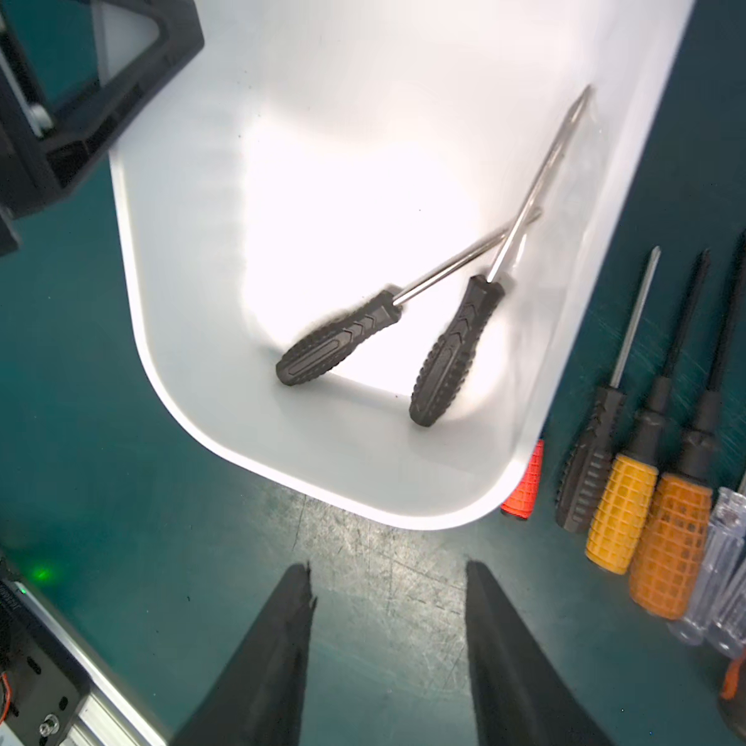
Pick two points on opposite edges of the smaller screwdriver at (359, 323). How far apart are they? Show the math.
Actual size ≈ 13.3 cm
Edges: (279, 379), (506, 223)
Apparent size = sqrt((506 - 279)^2 + (379 - 223)^2) = 275 px
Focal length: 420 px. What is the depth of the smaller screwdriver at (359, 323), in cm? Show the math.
Distance from the camera = focal length * actual size / apparent size = 420 * 13.3 / 275 = 20.3 cm
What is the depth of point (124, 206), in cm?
16.2
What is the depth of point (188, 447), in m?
0.29
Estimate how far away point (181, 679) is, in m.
0.30
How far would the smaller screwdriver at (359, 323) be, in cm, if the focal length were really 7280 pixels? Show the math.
Distance from the camera = focal length * actual size / apparent size = 7280 * 13.3 / 275 = 352.1 cm
